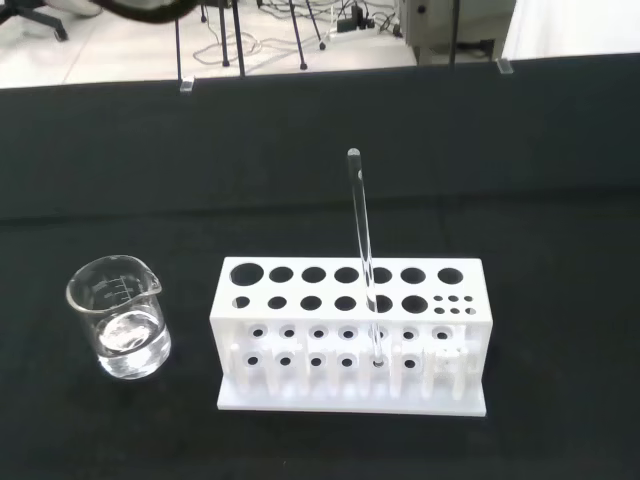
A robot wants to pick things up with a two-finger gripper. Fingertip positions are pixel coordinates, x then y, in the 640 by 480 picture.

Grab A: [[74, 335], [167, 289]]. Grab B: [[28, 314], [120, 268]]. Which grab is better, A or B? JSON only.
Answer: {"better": "A", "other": "slips"}

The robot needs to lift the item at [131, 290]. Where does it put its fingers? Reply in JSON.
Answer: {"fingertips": [[66, 325], [168, 283]]}

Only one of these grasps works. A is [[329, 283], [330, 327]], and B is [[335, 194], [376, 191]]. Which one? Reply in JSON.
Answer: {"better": "B", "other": "too_narrow"}

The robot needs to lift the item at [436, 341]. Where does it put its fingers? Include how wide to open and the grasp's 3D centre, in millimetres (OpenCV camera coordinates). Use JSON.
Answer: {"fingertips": [[343, 204], [345, 175]], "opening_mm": 30, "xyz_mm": [14, -34, 408]}

